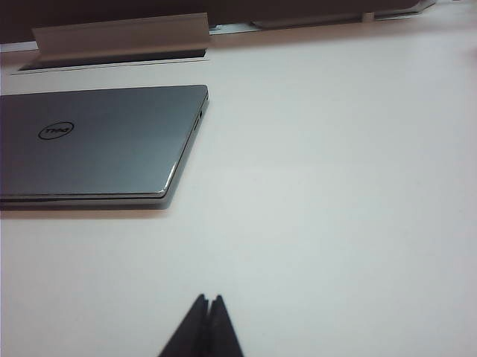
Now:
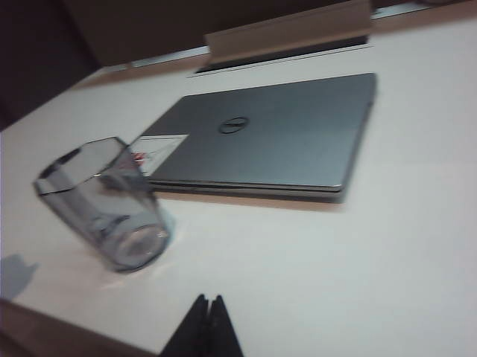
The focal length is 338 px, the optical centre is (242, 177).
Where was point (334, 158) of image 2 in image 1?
[160, 165]
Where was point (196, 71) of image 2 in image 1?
[19, 69]
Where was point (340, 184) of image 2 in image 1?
[164, 189]
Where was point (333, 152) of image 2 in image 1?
[160, 159]
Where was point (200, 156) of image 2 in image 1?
[11, 165]
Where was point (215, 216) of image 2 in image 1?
[26, 233]
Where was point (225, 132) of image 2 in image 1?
[46, 137]
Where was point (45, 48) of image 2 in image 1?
out of view
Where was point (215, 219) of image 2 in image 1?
[26, 238]
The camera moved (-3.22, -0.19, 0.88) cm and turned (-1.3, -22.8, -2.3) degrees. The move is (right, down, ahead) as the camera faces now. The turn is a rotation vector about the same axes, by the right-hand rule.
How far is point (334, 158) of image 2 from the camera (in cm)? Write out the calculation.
Same point in image 1: (160, 165)
Lens distortion: small
Corrected for the turn = (160, 165) rotated by (1.3, 22.8, 2.3) degrees = (297, 157)
Disparity in x = 297 - 334 = -37 px
Pixels from centre = 297 - 242 = 55 px
Depth = (focal length · move right - pixels from centre · move ahead) / disparity = (338 · (-3.22) - 55 · 0.88) / (-37) = (-1088.36 - 48.4) / (-37) = -1136.76 / (-37) = 30.7 cm
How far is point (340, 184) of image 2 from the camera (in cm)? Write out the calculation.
Same point in image 1: (164, 189)
Lens distortion: small
Corrected for the turn = (164, 189) rotated by (1.3, 22.8, 2.3) degrees = (300, 181)
Disparity in x = 300 - 340 = -40 px
Pixels from centre = 300 - 242 = 58 px
Depth = (focal length · move right - pixels from centre · move ahead) / disparity = (338 · (-3.22) - 58 · 0.88) / (-40) = (-1088.36 - 51.04) / (-40) = -1139.4 / (-40) = 28.5 cm
